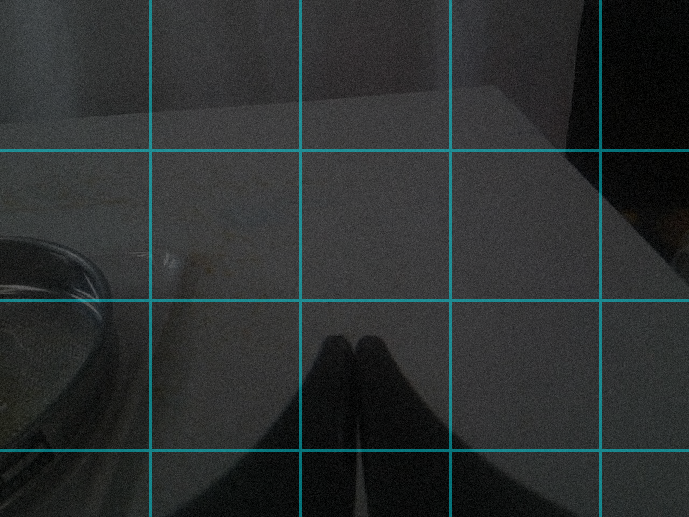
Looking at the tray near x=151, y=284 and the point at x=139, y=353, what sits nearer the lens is the point at x=139, y=353.
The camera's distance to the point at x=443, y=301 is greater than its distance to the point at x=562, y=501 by 12.2 cm.
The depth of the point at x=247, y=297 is 39.1 cm.
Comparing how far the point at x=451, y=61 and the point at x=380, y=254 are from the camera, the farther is the point at x=451, y=61.
